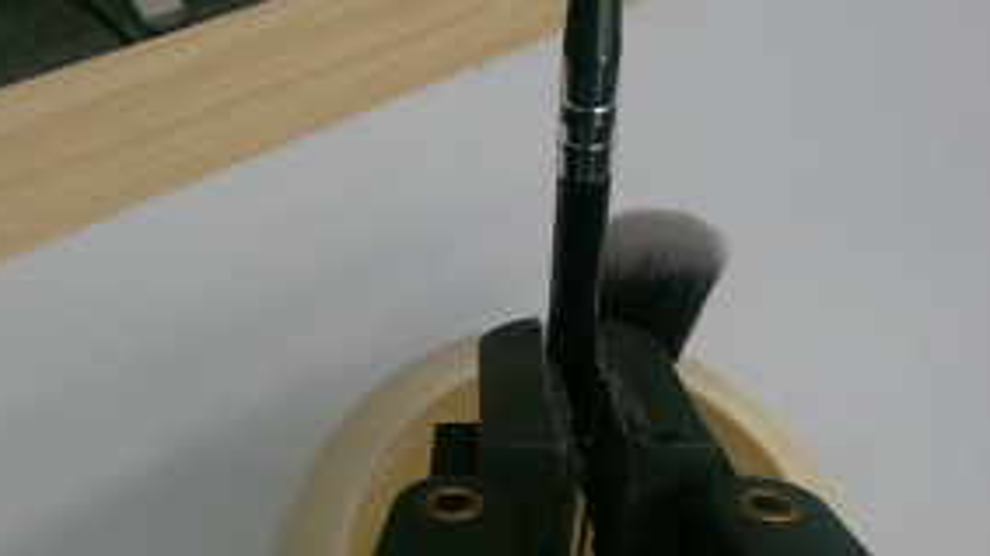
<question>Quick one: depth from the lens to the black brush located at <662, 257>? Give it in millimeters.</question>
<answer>94 millimeters</answer>
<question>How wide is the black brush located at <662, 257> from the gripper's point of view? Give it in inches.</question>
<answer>0.5 inches</answer>
